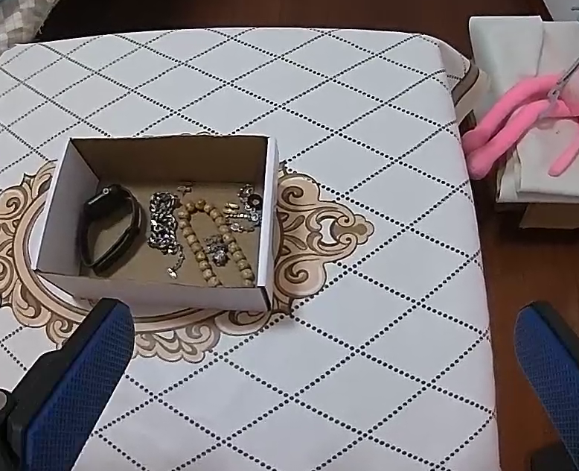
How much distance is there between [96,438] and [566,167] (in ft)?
2.53

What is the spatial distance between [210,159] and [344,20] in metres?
0.89

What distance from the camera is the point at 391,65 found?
18.07 inches

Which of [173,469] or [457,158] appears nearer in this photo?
[173,469]

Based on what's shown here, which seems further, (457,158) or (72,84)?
(72,84)

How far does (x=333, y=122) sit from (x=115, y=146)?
0.674ft

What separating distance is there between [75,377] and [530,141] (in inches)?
31.02

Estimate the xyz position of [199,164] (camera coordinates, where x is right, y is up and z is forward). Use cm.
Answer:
(-7.7, 5.9, 37.9)

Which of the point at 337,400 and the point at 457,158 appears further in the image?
the point at 457,158

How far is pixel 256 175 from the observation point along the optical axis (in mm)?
393

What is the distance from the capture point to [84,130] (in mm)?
439

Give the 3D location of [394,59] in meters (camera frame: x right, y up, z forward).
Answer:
(0.113, 0.189, 0.462)

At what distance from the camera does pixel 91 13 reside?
44.68 inches

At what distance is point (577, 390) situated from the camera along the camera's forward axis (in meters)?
0.08

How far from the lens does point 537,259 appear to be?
32.18 inches

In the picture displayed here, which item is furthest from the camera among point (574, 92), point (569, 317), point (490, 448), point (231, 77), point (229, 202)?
point (569, 317)

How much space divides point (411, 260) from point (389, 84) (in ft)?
0.62

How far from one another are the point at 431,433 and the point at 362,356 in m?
0.08

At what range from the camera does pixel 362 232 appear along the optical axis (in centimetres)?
38.8

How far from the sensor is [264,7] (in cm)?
111.4

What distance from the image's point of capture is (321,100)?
0.44 metres

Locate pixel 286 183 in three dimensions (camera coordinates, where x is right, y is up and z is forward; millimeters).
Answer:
(-3, 46, 409)

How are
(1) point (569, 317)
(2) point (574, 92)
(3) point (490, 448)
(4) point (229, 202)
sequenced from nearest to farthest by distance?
1. (3) point (490, 448)
2. (4) point (229, 202)
3. (2) point (574, 92)
4. (1) point (569, 317)
